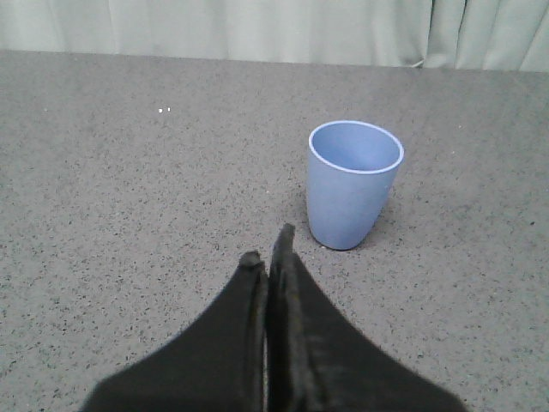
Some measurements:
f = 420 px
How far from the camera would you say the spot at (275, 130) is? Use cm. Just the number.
56.3
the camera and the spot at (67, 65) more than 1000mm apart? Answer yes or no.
no
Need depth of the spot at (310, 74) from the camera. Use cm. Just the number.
70.3
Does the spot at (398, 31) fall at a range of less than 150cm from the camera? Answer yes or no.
yes
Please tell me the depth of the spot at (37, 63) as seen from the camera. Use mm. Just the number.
677
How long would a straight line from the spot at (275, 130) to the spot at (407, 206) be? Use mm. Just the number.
203
